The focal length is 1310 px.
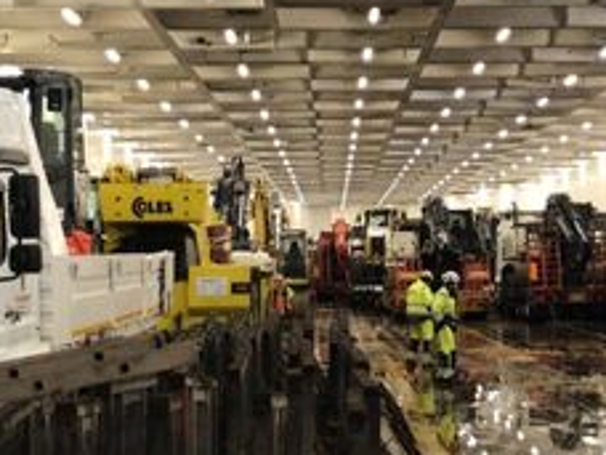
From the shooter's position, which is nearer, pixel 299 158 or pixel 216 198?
pixel 216 198

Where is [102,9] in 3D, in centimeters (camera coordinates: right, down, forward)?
(-366, -401, 2447)

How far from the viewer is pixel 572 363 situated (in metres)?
24.2

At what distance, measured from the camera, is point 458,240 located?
3950cm

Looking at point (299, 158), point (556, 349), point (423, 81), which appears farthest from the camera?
point (299, 158)

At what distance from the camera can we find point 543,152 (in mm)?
58551

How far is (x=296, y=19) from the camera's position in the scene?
1035 inches

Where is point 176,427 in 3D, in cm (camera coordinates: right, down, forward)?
(-74, 118, 796)

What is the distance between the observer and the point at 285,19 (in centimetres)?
2620

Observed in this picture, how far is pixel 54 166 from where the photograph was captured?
46.4 ft

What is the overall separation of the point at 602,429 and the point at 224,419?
749cm

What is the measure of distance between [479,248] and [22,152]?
3086 cm

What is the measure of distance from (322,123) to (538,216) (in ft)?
27.2

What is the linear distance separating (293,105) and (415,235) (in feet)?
19.4

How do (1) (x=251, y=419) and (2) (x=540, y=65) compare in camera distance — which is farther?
(2) (x=540, y=65)

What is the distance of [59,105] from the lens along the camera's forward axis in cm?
1424

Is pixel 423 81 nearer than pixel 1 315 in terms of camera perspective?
No

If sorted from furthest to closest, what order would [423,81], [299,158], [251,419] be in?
[299,158] → [423,81] → [251,419]

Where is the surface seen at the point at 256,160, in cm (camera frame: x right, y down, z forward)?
(-208, -304, 6037)

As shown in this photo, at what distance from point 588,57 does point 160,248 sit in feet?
49.7

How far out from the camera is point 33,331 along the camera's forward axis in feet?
31.0

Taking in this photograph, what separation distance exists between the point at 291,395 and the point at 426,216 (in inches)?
1266

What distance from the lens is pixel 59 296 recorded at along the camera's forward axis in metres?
10.1
